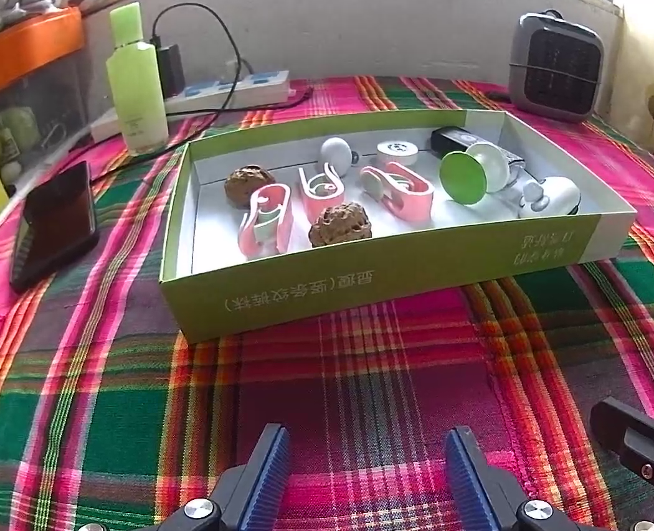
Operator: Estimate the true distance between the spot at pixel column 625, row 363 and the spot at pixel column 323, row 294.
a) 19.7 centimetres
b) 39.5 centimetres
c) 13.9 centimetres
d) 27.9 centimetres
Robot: c) 13.9 centimetres
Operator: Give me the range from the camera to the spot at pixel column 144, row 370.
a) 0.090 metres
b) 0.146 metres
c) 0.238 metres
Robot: b) 0.146 metres
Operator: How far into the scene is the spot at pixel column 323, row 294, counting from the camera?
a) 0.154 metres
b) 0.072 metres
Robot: a) 0.154 metres
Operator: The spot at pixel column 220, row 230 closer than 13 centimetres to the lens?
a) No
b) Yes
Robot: a) No
